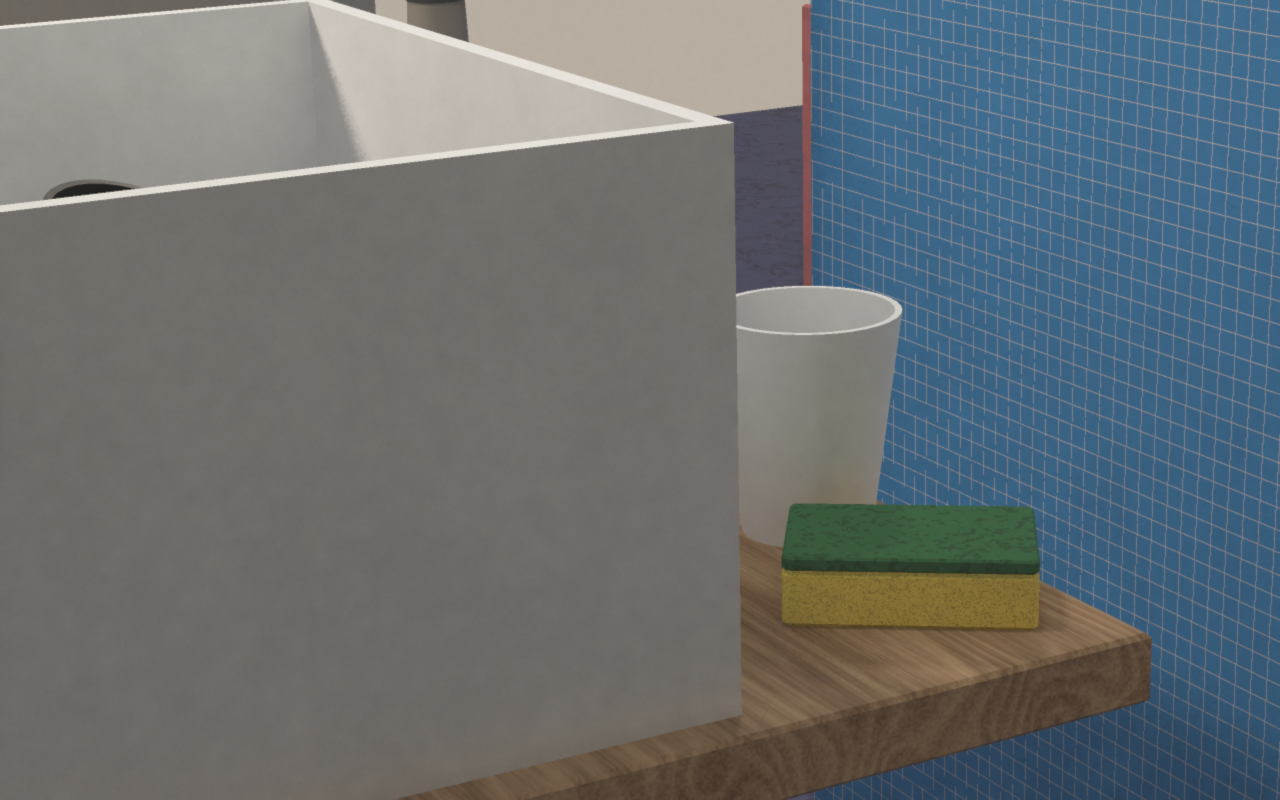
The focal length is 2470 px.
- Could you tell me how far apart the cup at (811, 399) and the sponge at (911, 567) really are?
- 10 cm
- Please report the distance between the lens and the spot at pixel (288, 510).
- 80 cm
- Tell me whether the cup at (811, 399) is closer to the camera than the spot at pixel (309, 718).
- no
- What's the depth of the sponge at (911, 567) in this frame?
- 98 cm
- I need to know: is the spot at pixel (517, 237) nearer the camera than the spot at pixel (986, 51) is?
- yes
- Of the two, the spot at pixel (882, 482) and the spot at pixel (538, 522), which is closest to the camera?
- the spot at pixel (538, 522)
